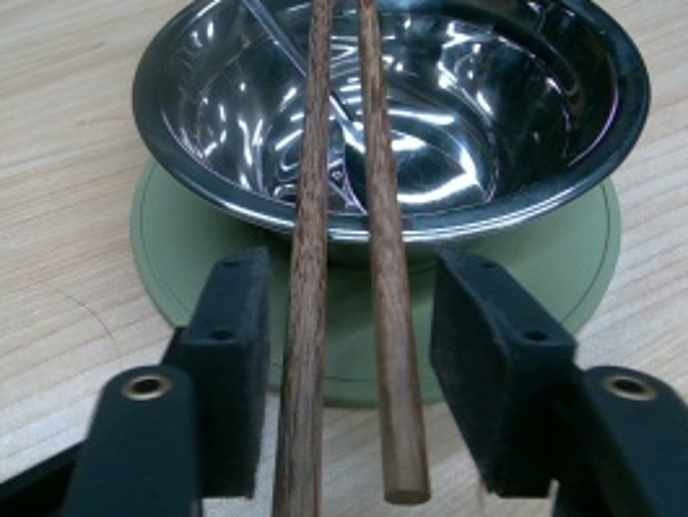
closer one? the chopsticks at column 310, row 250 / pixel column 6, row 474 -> the chopsticks at column 310, row 250
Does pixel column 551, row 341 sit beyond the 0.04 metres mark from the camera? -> yes
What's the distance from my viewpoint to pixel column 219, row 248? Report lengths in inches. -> approx. 6.9 inches
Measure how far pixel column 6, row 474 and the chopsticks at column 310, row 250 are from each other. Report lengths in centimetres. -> approx. 10.5 centimetres
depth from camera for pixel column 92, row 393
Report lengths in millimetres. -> approx. 148 millimetres
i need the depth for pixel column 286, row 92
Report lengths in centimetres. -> approx. 19.0 centimetres
